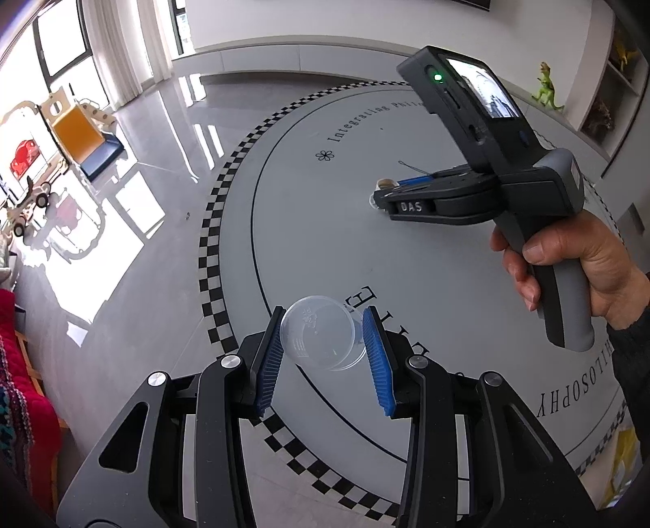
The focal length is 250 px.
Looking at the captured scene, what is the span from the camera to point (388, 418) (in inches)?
6.05

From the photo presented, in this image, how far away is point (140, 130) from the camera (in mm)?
1401

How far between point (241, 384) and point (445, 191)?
12.4cm

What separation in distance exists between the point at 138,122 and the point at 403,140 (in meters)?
2.38

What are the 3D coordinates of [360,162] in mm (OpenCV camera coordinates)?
(43, -122, 298)

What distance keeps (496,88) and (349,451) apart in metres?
0.26

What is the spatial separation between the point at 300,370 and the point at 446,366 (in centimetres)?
11.6

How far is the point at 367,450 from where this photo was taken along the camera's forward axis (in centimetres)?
14.1

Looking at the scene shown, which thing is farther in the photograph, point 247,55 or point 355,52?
point 247,55

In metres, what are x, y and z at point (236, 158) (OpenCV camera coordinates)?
(-0.123, -0.137, 0.305)

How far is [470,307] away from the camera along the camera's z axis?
19.8 centimetres

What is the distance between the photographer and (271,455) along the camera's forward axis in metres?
0.14

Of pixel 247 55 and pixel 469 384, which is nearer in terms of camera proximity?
pixel 469 384

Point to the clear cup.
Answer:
(321, 339)

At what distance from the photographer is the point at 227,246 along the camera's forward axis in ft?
0.76

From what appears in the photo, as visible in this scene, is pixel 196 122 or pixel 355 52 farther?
pixel 196 122

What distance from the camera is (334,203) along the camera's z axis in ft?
0.85

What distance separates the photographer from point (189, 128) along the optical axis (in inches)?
51.76
